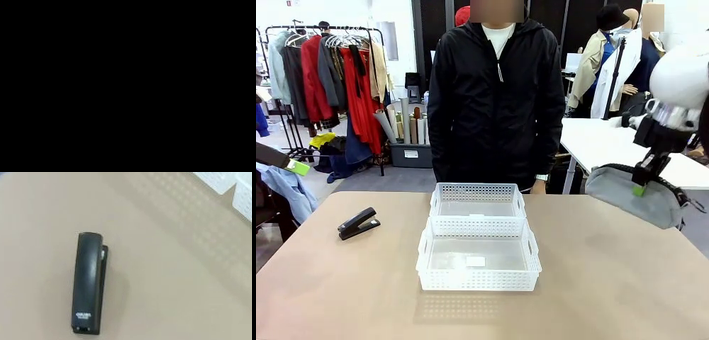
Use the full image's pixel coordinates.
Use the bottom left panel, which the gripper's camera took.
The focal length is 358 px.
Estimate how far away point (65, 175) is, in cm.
51.6
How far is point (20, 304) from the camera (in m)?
0.426
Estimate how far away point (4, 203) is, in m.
0.485
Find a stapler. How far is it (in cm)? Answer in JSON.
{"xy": [87, 282], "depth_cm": 39.8}
